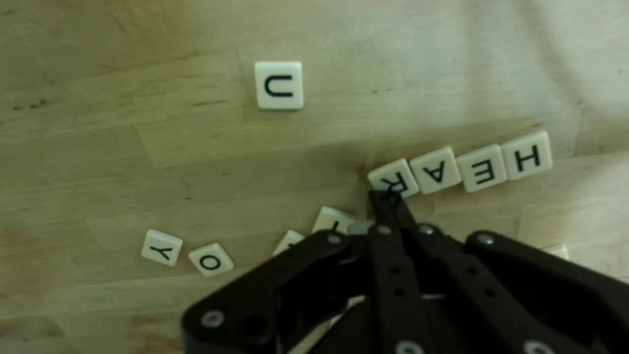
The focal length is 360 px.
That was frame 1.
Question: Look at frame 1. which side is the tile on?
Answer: right

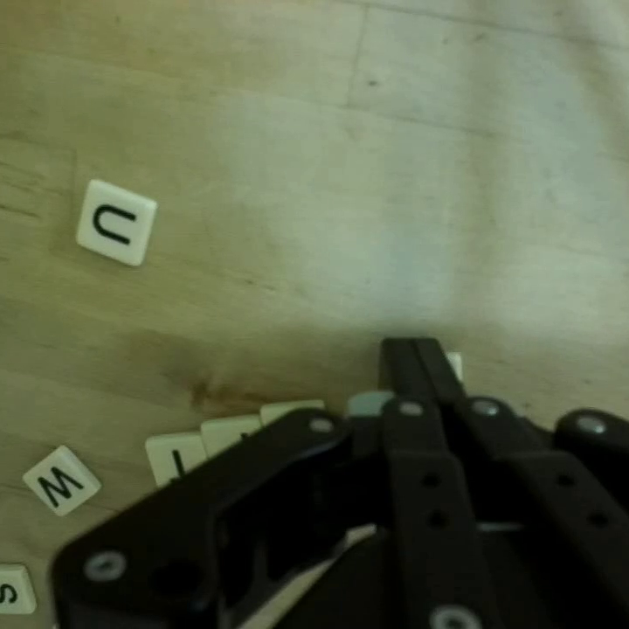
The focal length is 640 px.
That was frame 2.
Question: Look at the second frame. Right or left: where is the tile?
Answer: left

